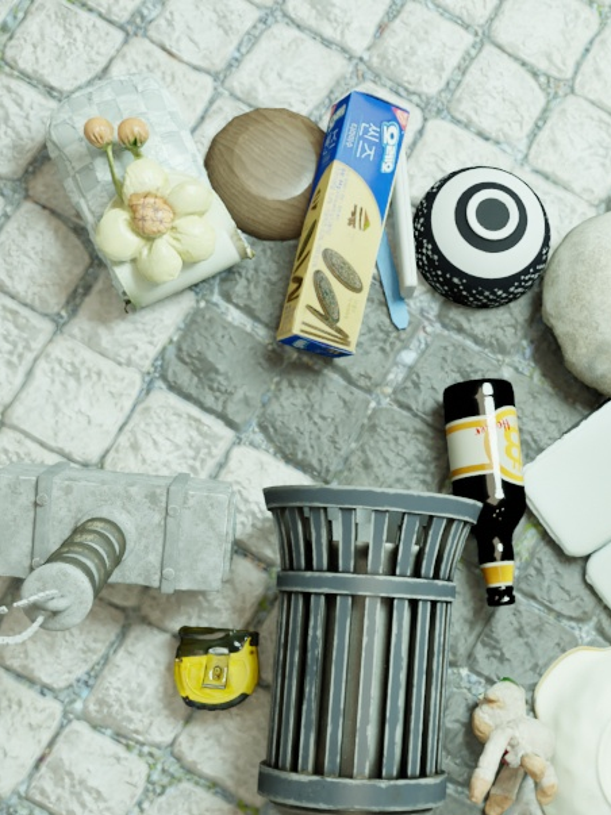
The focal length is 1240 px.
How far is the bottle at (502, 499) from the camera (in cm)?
100.7
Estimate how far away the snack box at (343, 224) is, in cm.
100.3
